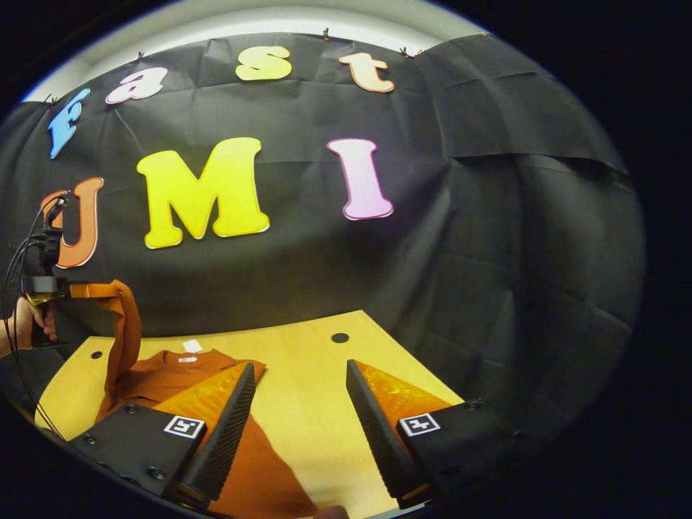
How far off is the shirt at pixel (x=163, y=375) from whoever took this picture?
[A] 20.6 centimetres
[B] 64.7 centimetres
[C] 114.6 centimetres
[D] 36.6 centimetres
[D] 36.6 centimetres
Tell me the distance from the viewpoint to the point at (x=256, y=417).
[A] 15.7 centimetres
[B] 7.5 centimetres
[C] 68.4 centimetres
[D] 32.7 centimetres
[D] 32.7 centimetres
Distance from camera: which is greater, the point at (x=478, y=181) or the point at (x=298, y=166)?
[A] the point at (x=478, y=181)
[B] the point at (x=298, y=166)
[A] the point at (x=478, y=181)
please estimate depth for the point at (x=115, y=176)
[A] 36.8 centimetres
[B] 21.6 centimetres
[A] 36.8 centimetres
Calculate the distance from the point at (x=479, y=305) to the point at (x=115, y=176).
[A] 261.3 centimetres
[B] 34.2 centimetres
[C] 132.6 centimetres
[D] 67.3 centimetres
[C] 132.6 centimetres
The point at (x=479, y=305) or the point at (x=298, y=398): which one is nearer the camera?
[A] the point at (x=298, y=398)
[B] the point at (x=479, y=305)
[A] the point at (x=298, y=398)
